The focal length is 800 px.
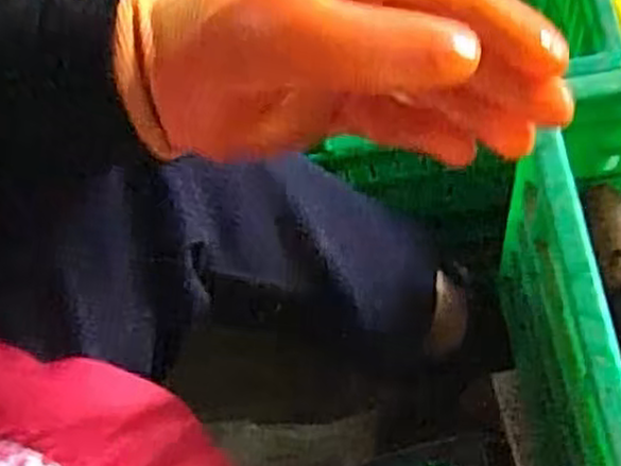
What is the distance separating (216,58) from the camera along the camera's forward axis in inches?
11.57

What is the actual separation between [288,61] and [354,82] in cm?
2.3

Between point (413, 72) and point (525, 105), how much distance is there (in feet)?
0.219

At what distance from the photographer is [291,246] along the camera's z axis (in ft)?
1.659

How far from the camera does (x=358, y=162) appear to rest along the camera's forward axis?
25.12 inches

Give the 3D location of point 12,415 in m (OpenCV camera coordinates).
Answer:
(-0.139, 0.088, 0.406)

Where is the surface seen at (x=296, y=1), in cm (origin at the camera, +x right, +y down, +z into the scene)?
(-0.3, -7.8, 28.3)

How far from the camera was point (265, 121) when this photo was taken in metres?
0.316

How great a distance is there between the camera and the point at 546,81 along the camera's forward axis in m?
0.311

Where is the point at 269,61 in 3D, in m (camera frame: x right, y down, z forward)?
(-0.013, -0.059, 0.286)

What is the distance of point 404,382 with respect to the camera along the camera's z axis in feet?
2.096

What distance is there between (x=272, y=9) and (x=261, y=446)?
0.468 m

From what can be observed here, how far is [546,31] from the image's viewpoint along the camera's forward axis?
30.4 cm

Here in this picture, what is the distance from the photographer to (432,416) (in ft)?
2.050

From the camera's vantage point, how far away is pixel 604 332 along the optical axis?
337mm
